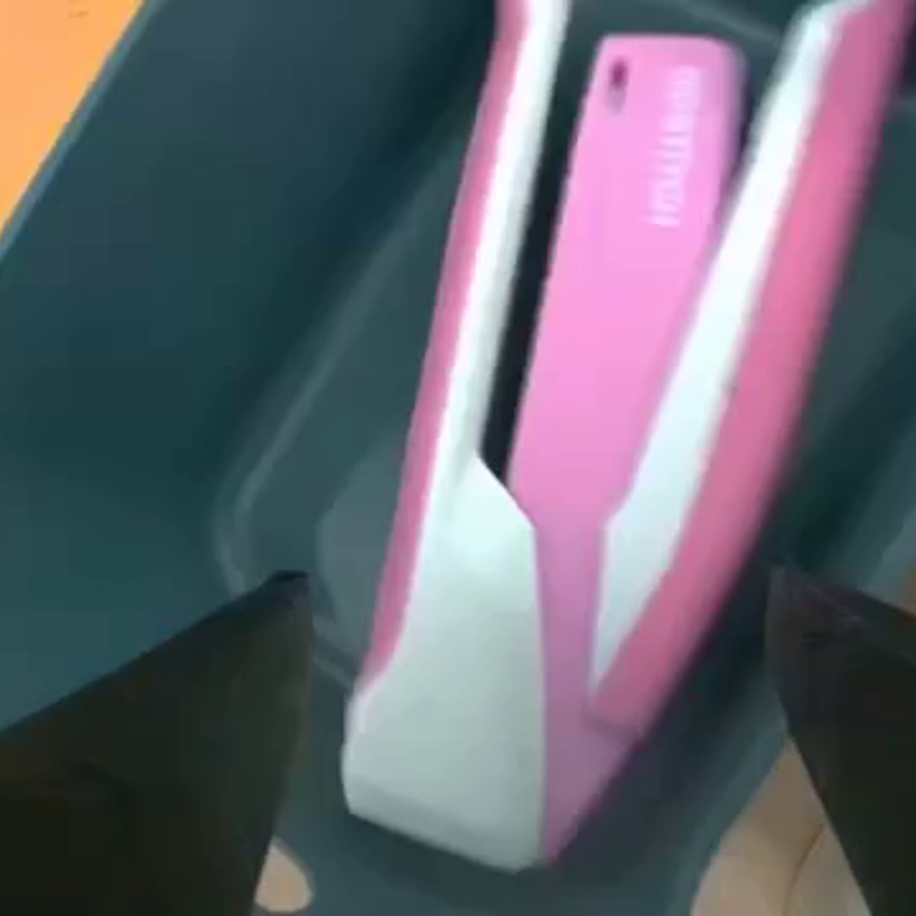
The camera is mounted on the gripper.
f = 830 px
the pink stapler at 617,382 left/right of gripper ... Right
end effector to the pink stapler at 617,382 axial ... 51 millimeters
